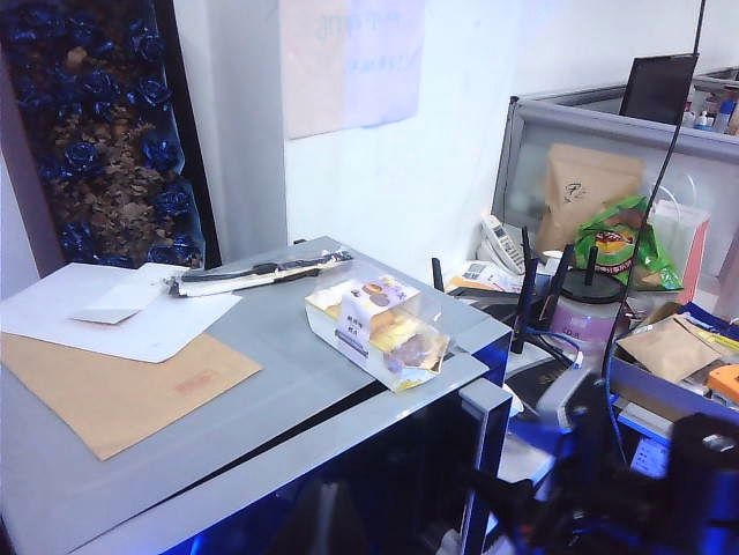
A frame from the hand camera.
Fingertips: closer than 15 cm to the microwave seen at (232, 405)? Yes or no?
No
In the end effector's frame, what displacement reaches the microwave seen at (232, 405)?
Left: 11.2 cm / down: 21.6 cm / forward: 25.6 cm
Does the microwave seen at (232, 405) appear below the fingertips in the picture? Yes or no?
No
